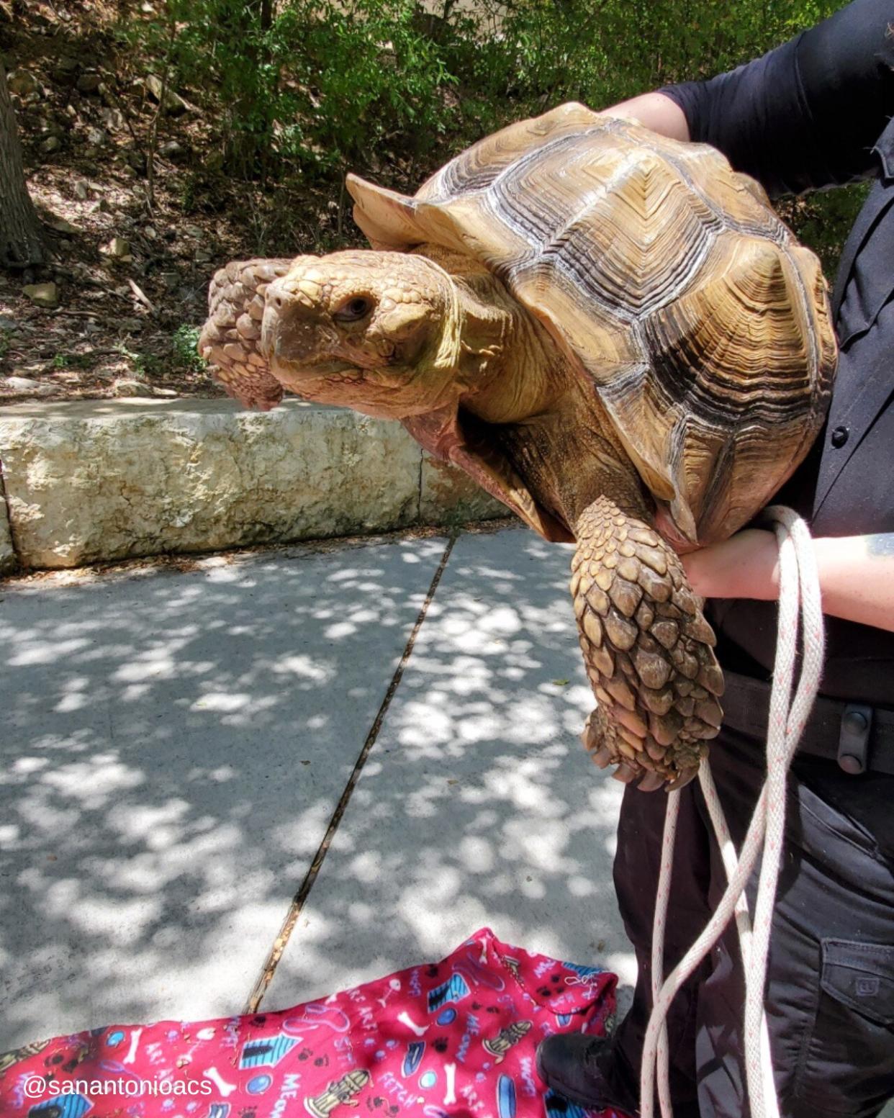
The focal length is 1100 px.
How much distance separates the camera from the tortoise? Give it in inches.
About 27.1in.
